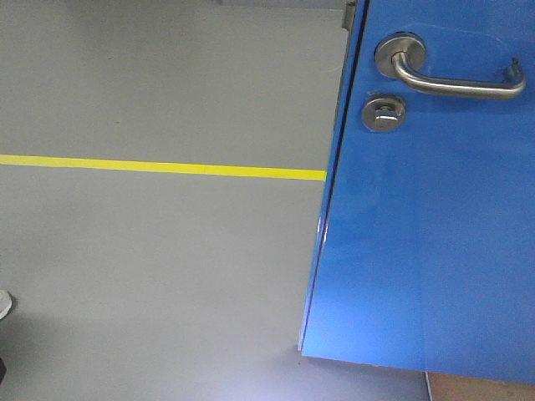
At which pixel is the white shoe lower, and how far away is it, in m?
(6, 301), 1.311 m
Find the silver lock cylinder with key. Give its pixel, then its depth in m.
(389, 110), 0.505 m
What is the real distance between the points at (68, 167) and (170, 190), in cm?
49.9
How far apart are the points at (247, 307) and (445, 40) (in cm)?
108.8
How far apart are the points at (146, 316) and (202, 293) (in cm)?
19.3
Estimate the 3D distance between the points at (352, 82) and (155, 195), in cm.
129.1
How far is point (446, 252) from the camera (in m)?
0.744
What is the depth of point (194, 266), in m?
1.460
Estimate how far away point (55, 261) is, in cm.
149.1
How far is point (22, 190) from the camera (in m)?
1.706
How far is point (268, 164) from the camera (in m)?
1.758
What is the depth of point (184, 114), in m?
1.970
